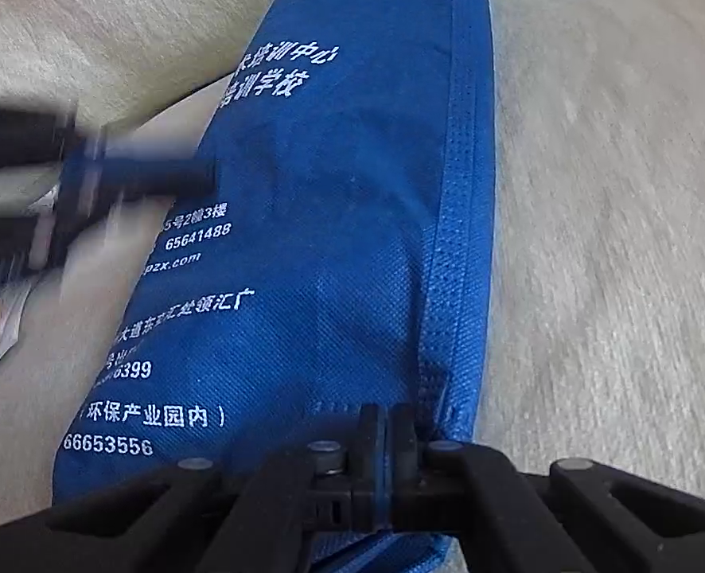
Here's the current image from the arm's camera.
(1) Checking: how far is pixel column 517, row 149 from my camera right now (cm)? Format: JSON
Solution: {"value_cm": 23.1}
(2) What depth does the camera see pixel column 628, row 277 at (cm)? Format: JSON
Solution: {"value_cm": 16.3}
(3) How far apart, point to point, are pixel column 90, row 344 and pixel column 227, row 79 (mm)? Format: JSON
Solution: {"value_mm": 336}
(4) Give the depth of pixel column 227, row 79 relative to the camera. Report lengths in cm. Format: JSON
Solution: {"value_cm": 54.4}
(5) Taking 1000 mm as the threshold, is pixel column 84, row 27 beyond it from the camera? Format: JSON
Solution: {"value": false}
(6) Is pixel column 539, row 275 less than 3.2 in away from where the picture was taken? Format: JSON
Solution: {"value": false}
